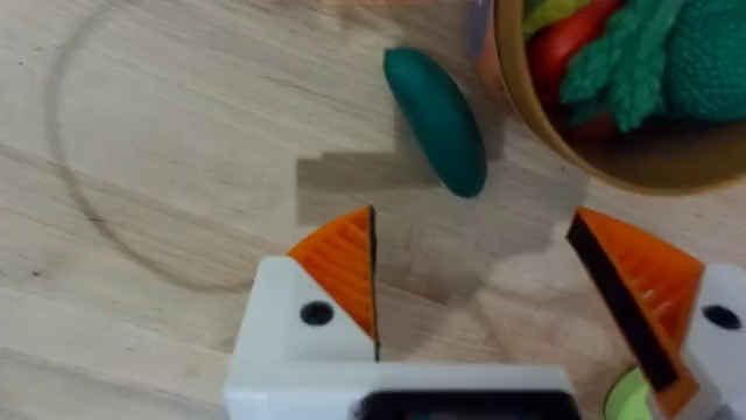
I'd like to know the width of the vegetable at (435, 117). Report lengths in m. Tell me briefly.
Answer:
About 0.032 m across.
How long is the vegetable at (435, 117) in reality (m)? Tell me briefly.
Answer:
0.088 m.
